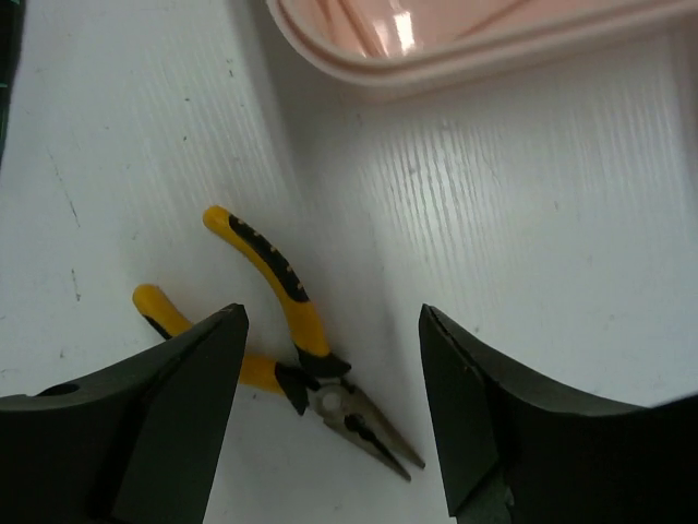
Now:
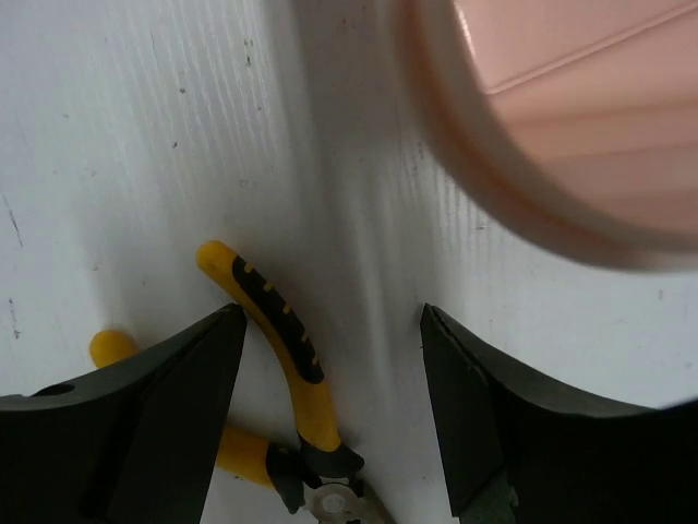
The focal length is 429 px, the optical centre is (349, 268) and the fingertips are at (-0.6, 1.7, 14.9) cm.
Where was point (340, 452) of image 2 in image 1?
[330, 358]
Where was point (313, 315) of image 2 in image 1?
[294, 251]
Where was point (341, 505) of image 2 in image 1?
[338, 403]
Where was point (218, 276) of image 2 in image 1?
[220, 226]
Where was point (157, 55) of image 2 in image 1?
[167, 77]
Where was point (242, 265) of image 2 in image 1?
[236, 220]
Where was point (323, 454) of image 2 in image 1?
[317, 359]
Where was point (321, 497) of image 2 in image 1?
[321, 397]
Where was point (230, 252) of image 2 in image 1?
[226, 212]
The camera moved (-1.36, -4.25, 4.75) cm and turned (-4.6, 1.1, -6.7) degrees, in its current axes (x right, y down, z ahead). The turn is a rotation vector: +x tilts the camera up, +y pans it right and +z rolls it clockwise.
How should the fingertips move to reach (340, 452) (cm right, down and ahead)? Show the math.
Same point in image 1: (330, 358)
Lens distortion: small
Corrected for the turn = (330, 358) rotated by (4.6, -1.1, 6.7) degrees = (314, 319)
Disparity in y = 319 − 452 = -133 px
Pixels from centre = 319 − 268 = 51 px
Depth = (focal length × move down − pixels from centre × move ahead) / disparity = (429 × (-4.25) − 51 × 4.75) / (-133) = (-1823.25 − 242.25) / (-133) = -2065.5 / (-133) = 15.5 cm
Right of the camera = (x − centre x) × depth / focal length = (340 − 349) × 15.5 / 429 = -0.3 cm
Down from the camera = (y − centre y) × depth / focal length = (452 − 268) × 15.5 / 429 = 6.6 cm
From the fingertips = (right, down, depth) − fingertips = (-0.3, 6.6, 15.5) − (-0.6, 1.7, 14.9) = (0.3, 4.9, 0.6) cm
If I closed now, would that point be between the fingertips? no
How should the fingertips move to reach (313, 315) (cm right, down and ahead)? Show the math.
Same point in image 1: (294, 251)
Lens distortion: small
Corrected for the turn = (294, 251) rotated by (4.6, -1.1, 6.7) degrees = (290, 209)
Disparity in y = 209 − 315 = -106 px
Pixels from centre = 209 − 268 = -59 px
Depth = (focal length × move down − pixels from centre × move ahead) / disparity = (429 × (-4.25) − (-59) × 4.75) / (-106) = (-1823.25 − (-280.25)) / (-106) = -1543 / (-106) = 14.6 cm
Right of the camera = (x − centre x) × depth / focal length = (313 − 349) × 14.6 / 429 = -1.2 cm
Down from the camera = (y − centre y) × depth / focal length = (315 − 268) × 14.6 / 429 = 1.6 cm
From the fingertips = (right, down, depth) − fingertips = (-1.2, 1.6, 14.6) − (-0.6, 1.7, 14.9) = (-0.6, -0.1, -0.3) cm
If I closed now, would that point be between the fingertips? yes
